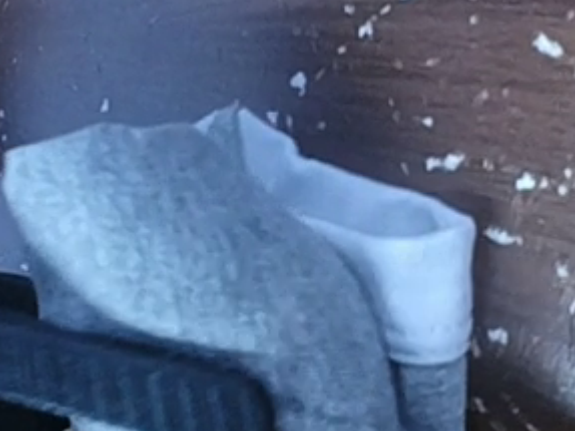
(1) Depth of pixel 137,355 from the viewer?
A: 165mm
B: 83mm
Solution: B
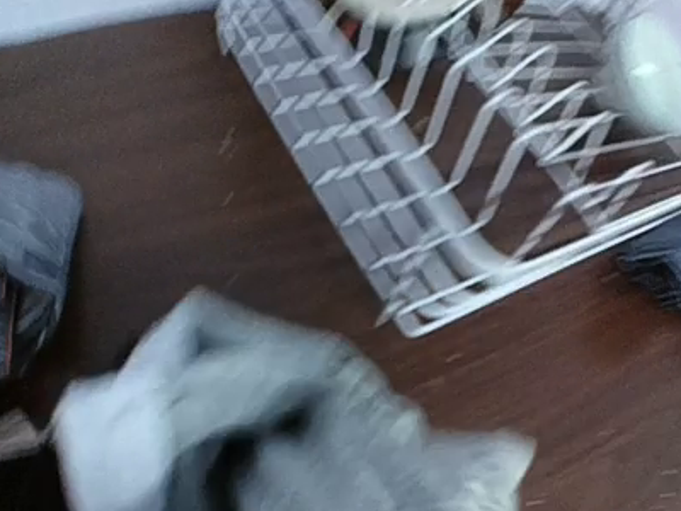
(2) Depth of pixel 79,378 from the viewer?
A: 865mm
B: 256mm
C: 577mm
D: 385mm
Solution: B
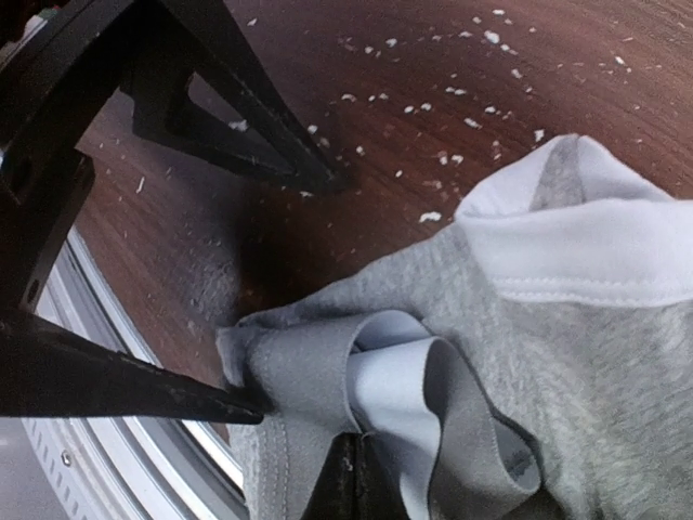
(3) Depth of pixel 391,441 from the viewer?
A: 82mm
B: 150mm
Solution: A
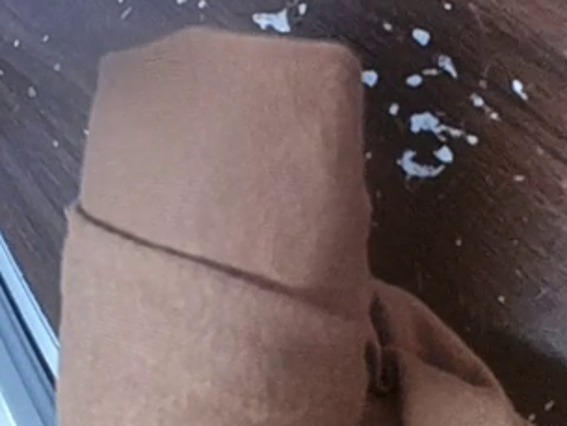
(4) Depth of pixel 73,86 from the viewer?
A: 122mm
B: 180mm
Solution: B
